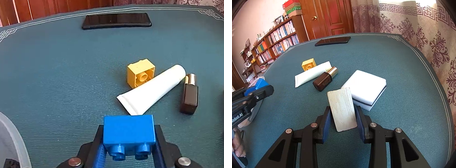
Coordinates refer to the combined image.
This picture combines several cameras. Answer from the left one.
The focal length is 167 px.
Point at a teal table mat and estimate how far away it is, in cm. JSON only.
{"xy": [50, 78], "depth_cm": 24.8}
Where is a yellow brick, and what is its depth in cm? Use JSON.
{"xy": [140, 74], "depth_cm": 21.8}
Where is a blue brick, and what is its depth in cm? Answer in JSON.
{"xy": [129, 128], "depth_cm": 10.2}
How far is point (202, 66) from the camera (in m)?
0.269
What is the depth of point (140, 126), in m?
0.102
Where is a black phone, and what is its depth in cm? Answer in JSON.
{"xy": [117, 21], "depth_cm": 37.5}
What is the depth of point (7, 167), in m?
0.123
